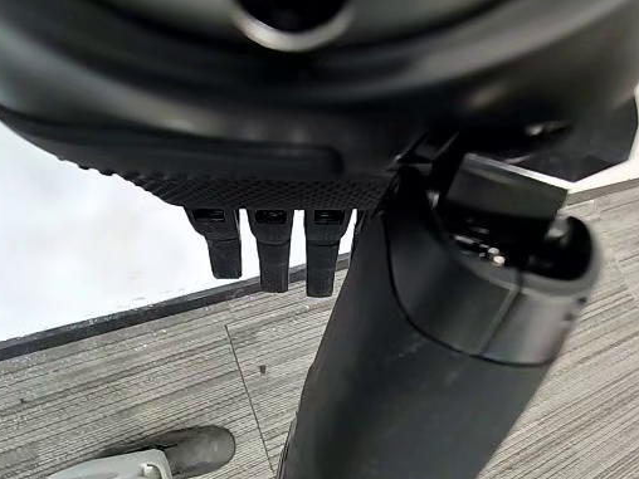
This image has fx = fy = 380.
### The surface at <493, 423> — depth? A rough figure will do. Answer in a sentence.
In camera coordinates, the surface at <493, 423> has a depth of 6cm.

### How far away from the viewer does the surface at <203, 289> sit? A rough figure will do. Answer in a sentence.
The range from the camera to the surface at <203, 289> is 60cm.

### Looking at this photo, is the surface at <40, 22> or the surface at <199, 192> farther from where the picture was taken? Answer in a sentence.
When the surface at <40, 22> and the surface at <199, 192> are compared by camera distance, the farther is the surface at <199, 192>.

